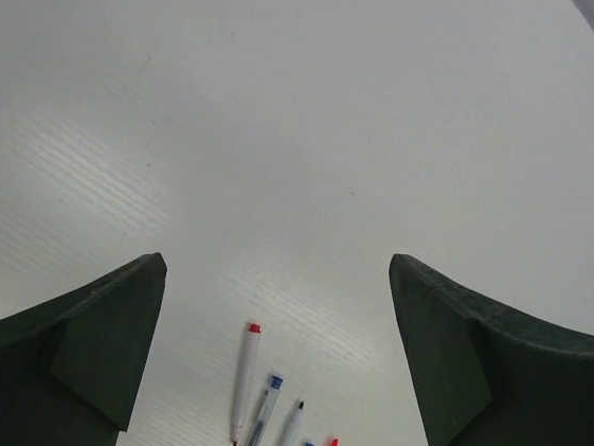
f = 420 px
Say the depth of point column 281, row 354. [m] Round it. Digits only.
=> 0.32
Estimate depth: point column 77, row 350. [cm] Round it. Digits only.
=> 9
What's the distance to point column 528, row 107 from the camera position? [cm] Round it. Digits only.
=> 45
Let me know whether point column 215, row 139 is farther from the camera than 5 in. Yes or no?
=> yes
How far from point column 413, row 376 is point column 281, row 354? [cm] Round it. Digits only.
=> 20
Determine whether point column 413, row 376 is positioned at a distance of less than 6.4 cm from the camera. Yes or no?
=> no
